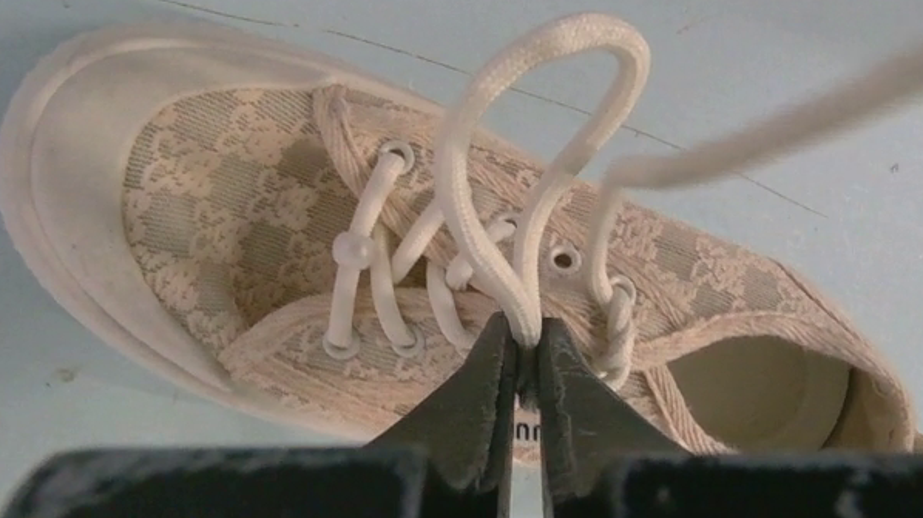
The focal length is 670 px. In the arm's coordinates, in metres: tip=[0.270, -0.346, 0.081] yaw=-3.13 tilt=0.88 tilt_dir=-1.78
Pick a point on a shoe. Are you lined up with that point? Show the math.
Shoe: pixel (229, 174)
Going straight down, the gripper lands at: (477, 296)
Gap right in the image ≈ -0.067 m
Gap up in the image ≈ 0.036 m
Image right, in the arm's axes = (cos(yaw), sin(yaw)) = (cos(-3.13), sin(-3.13)) = (-1.000, -0.012)
Image up, in the arm's axes = (-sin(yaw), cos(yaw)) = (0.012, -1.000)
Move = gap right * image right + gap up * image up = -0.067 * (-1.000, -0.012) + 0.036 * (0.012, -1.000) = (0.067, -0.035) m
Goal = tip + move = (0.270, -0.346) + (0.067, -0.035) = (0.337, -0.381) m
Length of the move = sqrt(0.067^2 + (-0.035)^2) = 0.076 m
Lined up (within 0.02 m)? 0.076 >= 0.02, so no
